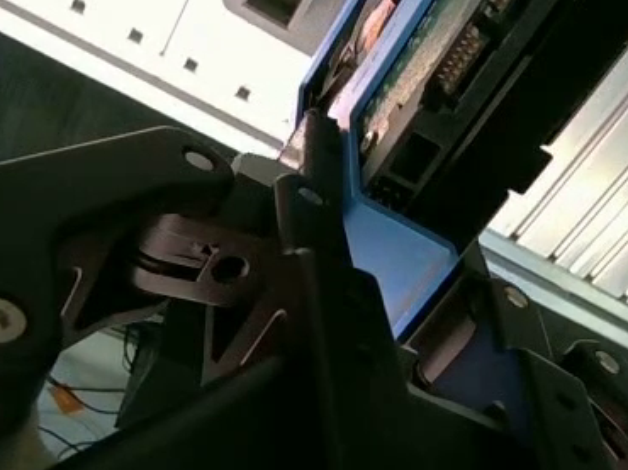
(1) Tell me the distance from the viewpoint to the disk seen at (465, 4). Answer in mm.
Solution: The disk seen at (465, 4) sits about 128 mm away.
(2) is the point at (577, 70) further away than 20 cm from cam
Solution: no
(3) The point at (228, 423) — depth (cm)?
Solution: It's 7.5 cm away.
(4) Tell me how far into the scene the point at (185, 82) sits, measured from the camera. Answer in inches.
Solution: Roughly 18.2 in.
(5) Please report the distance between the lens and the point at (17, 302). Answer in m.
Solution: It's 0.074 m away.
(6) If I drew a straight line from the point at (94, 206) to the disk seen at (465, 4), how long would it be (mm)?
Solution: ~80 mm
